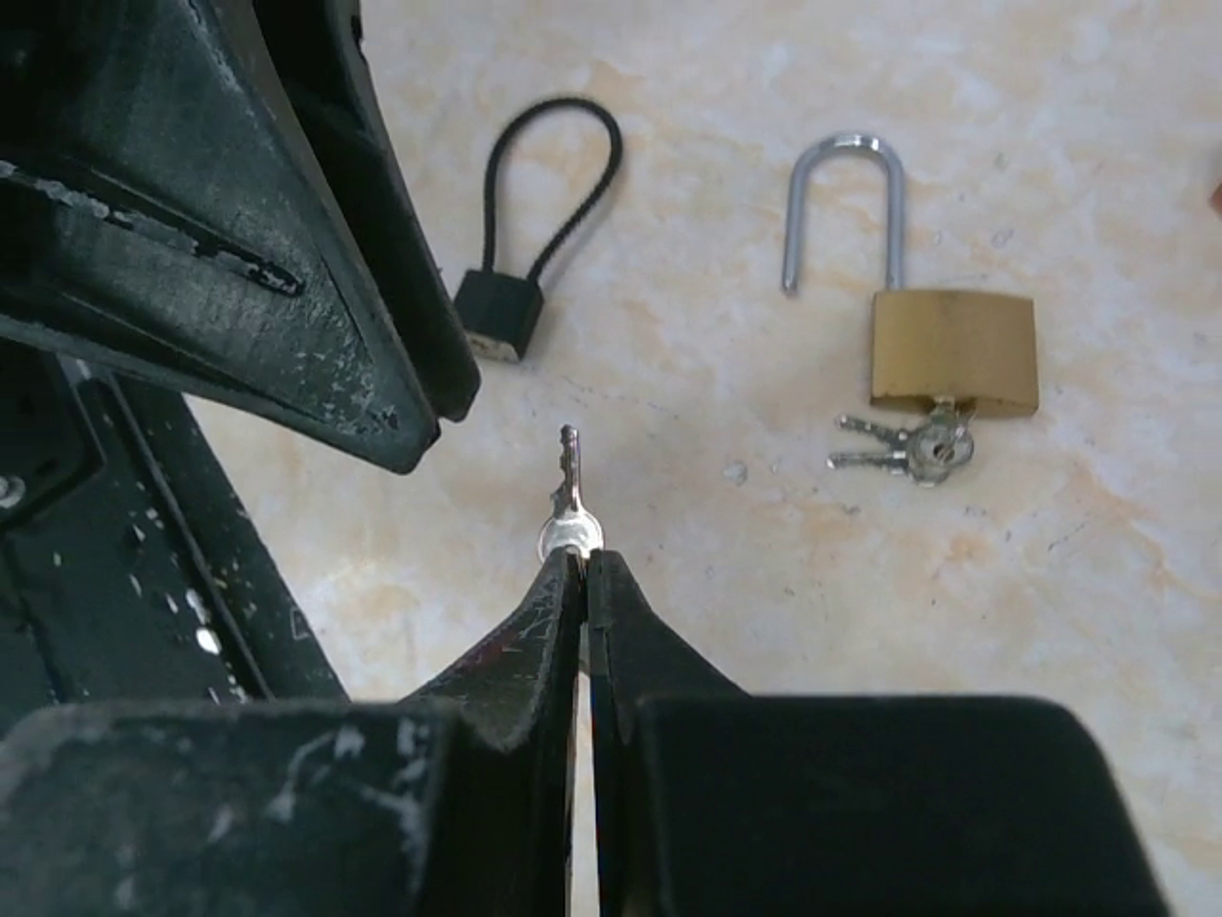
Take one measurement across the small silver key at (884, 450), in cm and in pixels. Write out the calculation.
Actual size ≈ 4.9 cm
Edges: (828, 458), (972, 439)
Size in pixels = √((972 - 828)² + (458 - 439)²) = 145 px
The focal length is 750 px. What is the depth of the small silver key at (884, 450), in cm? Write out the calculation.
Depth = focal length × actual size / size in pixels = 750 × 4.9 / 145 = 25.3 cm
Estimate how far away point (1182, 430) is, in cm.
26.2
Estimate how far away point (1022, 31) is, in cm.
33.0
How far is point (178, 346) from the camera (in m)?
0.125
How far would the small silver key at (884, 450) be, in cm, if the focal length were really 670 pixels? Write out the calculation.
Depth = focal length × actual size / size in pixels = 670 × 4.9 / 145 = 22.6 cm
